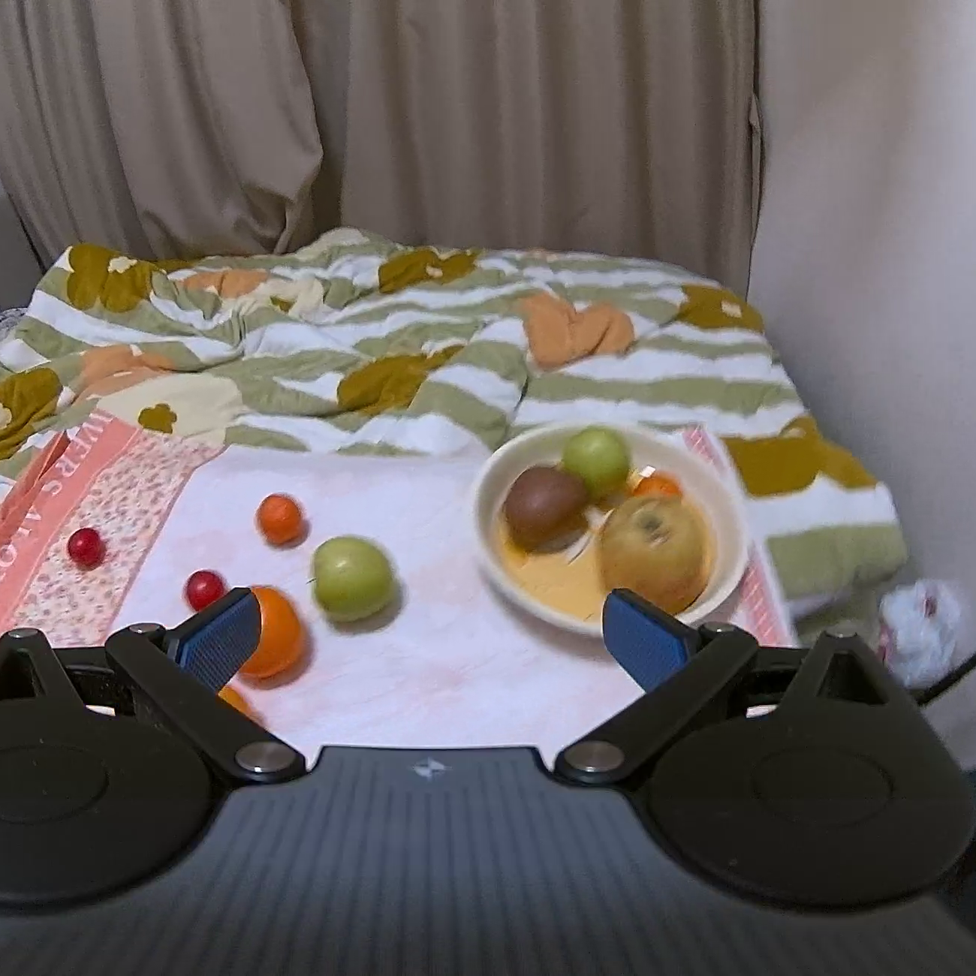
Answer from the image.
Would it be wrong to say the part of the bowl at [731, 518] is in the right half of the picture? no
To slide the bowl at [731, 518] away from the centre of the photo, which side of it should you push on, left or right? left
